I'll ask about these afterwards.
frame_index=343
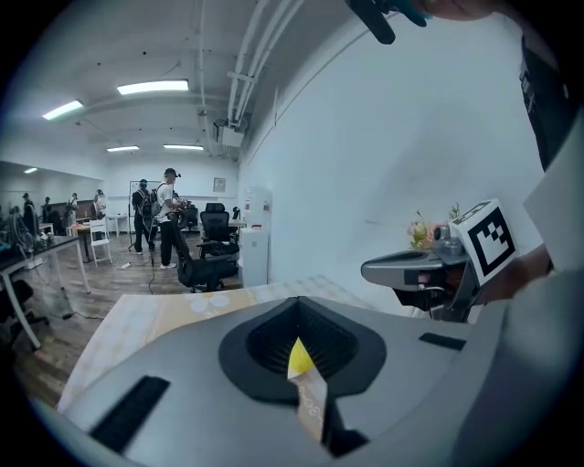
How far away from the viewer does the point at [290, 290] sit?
543 millimetres.
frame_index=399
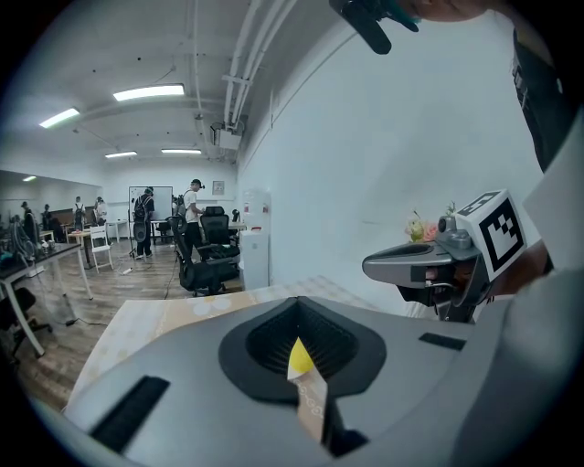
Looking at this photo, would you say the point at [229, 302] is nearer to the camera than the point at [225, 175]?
Yes.
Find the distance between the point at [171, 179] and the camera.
2746 millimetres.
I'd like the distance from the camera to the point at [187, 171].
2958 millimetres.
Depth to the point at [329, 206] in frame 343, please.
643 millimetres.
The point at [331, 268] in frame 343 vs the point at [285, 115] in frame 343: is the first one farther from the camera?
No.
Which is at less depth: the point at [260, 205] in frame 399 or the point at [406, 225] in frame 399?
The point at [406, 225] in frame 399.
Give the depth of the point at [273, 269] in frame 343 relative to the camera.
1310 millimetres.
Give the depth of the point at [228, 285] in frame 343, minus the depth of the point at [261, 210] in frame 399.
246 millimetres.
